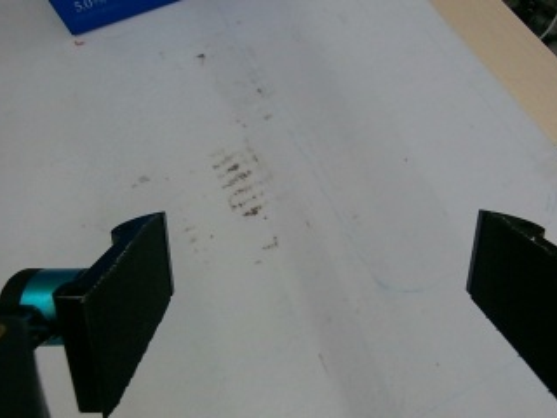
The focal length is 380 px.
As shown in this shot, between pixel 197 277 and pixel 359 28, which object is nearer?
pixel 197 277

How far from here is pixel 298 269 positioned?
302 mm

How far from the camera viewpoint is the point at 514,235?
8.5 cm

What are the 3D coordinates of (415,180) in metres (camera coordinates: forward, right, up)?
(0.325, 0.118, 0.025)

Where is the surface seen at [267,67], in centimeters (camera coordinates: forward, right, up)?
(37.8, -1.1, 14.2)

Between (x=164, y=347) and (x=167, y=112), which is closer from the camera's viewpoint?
(x=164, y=347)

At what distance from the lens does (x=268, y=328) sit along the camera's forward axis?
286 millimetres

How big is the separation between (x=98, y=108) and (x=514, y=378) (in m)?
0.42

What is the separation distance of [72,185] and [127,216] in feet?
0.21

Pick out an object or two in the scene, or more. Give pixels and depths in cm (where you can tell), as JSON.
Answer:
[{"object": "smudges", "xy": [242, 183], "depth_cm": 33.1}, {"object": "carton", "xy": [107, 14]}]

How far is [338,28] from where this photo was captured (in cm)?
39.3

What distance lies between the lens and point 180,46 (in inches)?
15.48

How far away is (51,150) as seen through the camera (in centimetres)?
35.3

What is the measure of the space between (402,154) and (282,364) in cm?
20.3

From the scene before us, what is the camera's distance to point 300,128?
350 mm

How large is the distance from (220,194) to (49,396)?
0.20m

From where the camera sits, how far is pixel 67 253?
315 millimetres

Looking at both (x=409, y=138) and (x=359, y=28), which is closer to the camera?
(x=409, y=138)
